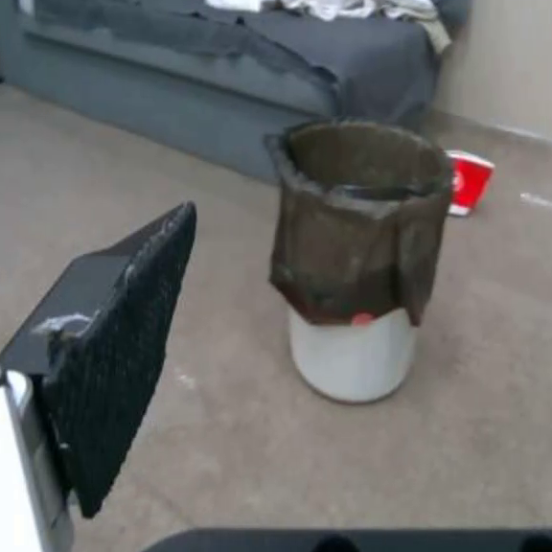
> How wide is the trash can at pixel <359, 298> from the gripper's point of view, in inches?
9 inches
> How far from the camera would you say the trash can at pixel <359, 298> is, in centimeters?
58 centimeters
